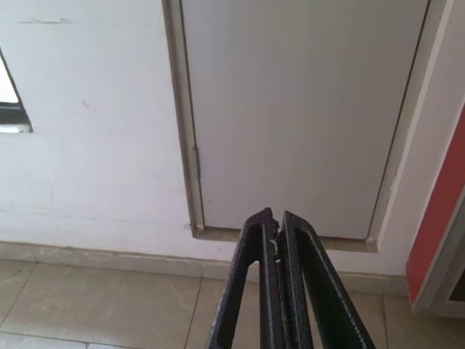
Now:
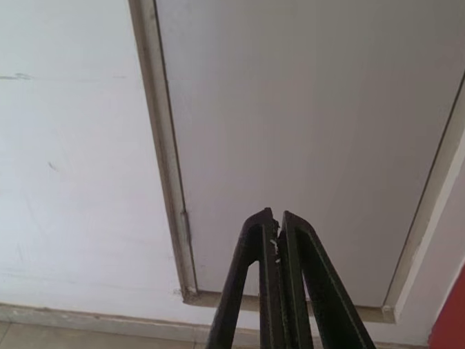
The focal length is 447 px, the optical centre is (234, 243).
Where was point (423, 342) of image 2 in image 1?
[402, 271]
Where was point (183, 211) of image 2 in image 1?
[194, 146]
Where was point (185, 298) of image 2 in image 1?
[194, 233]
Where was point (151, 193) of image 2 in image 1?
[168, 129]
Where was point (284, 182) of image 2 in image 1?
[280, 118]
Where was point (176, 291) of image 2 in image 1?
[187, 225]
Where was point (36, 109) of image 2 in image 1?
[74, 52]
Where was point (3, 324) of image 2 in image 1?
[30, 263]
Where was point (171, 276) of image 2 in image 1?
[182, 210]
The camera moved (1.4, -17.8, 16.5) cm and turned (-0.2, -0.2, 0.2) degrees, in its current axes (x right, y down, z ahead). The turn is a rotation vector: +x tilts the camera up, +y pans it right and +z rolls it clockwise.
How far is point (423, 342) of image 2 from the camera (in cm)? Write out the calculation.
In image 1: (402, 271)
Lens distortion: small
Corrected for the turn = (402, 271) rotated by (0.2, 0.2, -0.2) degrees = (404, 269)
Parallax in y = 269 - 342 = -73 px
Pixels from centre = 269 - 243 = 26 px
Depth = (focal length × move down - pixels from centre × move ahead) / parallax = (447 × (-17.8) - 26 × 16.5) / (-73) = (-7956.6 - 429) / (-73) = -8385.6 / (-73) = 114.9 cm
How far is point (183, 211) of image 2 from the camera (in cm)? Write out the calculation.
In image 1: (194, 146)
Lens distortion: small
Corrected for the turn = (194, 146) rotated by (0.2, 0.2, -0.2) degrees = (195, 145)
Parallax in y = 145 - 211 = -66 px
Pixels from centre = 145 - 243 = -98 px
Depth = (focal length × move down - pixels from centre × move ahead) / parallax = (447 × (-17.8) - (-98) × 16.5) / (-66) = (-7956.6 - (-1617)) / (-66) = -6339.6 / (-66) = 96.1 cm
